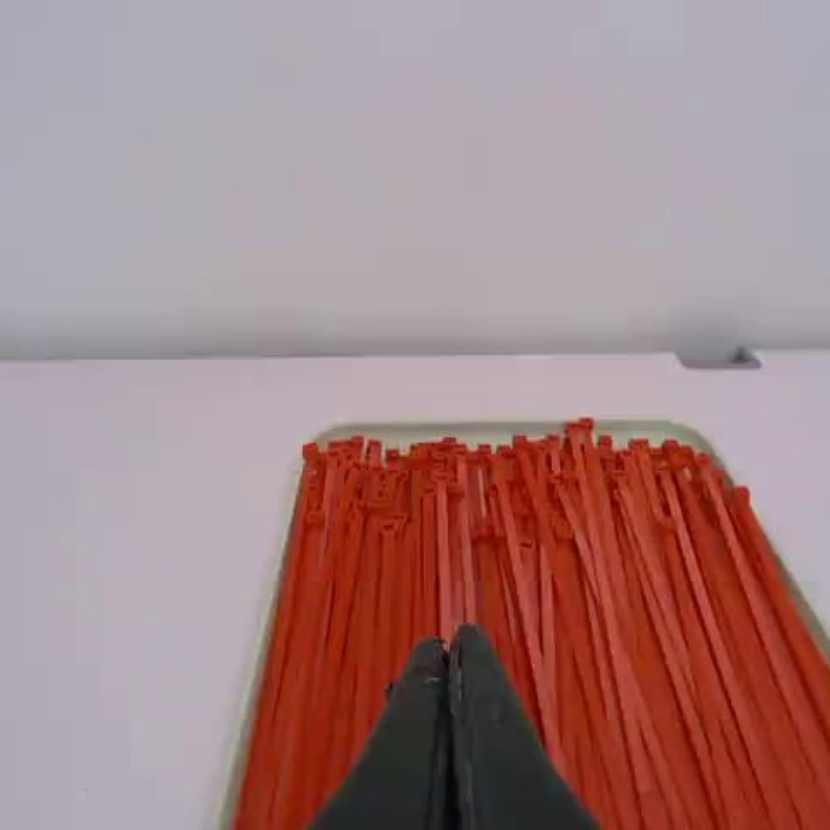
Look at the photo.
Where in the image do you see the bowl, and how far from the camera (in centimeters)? I don't see any bowl in this image.
Point to the tray, then give the depth in centimeters. column 488, row 429, 45.8 cm
